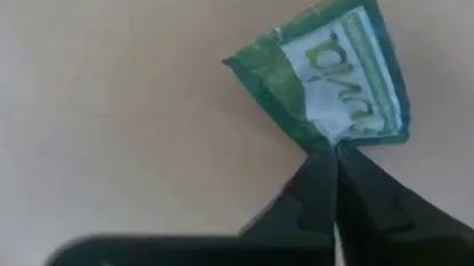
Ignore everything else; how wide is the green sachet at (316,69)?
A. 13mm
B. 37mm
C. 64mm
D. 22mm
B.

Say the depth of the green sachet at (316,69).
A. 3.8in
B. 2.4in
A.

